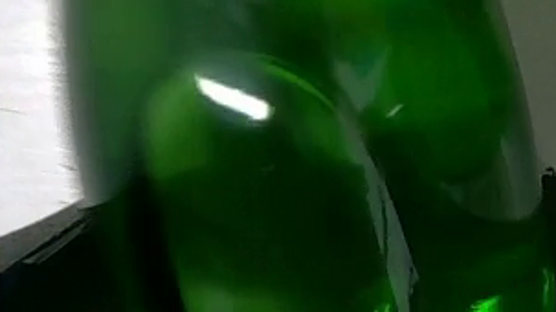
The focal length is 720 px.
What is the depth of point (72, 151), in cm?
15.3
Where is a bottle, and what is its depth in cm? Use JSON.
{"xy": [331, 263], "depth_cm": 11.6}
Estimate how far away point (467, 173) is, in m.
0.123
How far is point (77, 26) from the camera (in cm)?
13.8
